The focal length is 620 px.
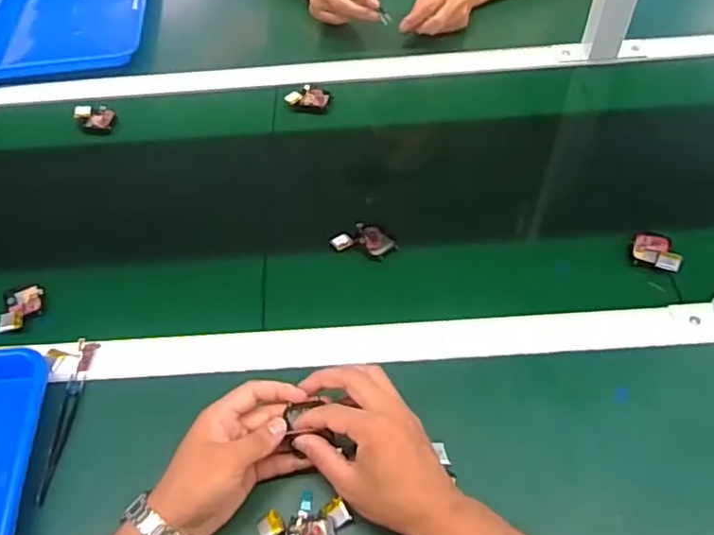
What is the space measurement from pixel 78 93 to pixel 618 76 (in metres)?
0.719

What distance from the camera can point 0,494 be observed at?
472mm

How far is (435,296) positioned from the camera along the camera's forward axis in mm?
631

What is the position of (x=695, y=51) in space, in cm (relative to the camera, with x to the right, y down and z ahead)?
(43.1, -27.6, 80.0)

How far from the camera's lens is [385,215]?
1282mm

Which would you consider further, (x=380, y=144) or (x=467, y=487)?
(x=380, y=144)

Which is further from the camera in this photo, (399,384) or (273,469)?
(399,384)

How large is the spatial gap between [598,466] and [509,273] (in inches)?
7.78

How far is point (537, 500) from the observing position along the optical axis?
1.648 ft

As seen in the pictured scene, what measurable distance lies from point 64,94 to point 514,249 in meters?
0.628

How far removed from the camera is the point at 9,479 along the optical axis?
1.566 ft

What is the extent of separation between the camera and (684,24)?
3.623 ft

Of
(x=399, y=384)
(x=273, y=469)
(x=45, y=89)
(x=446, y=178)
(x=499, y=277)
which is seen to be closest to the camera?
(x=273, y=469)

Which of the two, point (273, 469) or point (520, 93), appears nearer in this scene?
point (273, 469)

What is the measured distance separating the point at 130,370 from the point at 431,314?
0.298 meters

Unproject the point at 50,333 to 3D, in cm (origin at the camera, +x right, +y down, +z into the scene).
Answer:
(-29.9, 6.4, 59.2)

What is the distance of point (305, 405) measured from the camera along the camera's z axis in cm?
48.7

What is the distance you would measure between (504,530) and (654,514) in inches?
5.52

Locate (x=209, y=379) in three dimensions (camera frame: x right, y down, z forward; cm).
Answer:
(-13.7, 10.3, 56.5)

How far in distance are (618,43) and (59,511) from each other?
2.675 feet

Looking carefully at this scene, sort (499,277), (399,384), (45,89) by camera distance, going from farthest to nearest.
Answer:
(45,89), (499,277), (399,384)

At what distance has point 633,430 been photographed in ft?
1.713

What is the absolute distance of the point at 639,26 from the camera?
1.164 metres
